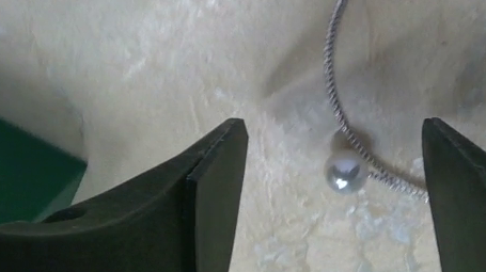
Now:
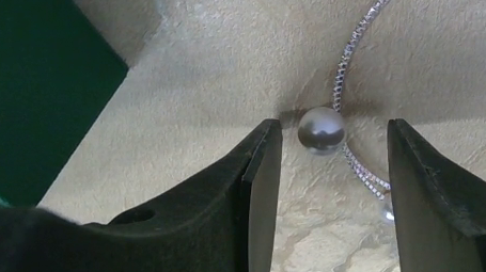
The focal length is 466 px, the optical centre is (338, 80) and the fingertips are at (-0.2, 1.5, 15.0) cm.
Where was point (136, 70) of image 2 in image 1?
[91, 162]
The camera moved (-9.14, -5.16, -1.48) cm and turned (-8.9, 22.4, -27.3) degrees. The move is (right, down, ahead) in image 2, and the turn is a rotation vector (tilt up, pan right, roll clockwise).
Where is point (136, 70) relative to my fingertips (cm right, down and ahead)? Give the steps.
In image 1: (91, 162)
Lens distortion: small
Corrected for the turn = (91, 162) rotated by (8.9, -22.4, 27.3) degrees = (-216, -117)
Disparity in x = -216 - 136 = -352 px
Pixels from centre = -216 - 338 = -554 px
Depth = (focal length * move right - pixels from centre * move ahead) / disparity = (466 * (-9.14) - (-554) * (-1.48)) / (-352) = (-4259.24 - 819.92) / (-352) = -5079.16 / (-352) = 14.4 cm
Right of the camera = (x - centre x) * depth / focal length = (136 - 338) * 14.4 / 466 = -6.2 cm
Down from the camera = (y - centre y) * depth / focal length = (70 - 80) * 14.4 / 466 = -0.3 cm
Offset = (right, down, depth) - fingertips = (-6.2, -0.3, 14.4) - (-0.2, 1.5, 15.0) = (-6.0, -1.8, -0.6) cm
Between the fingers? no
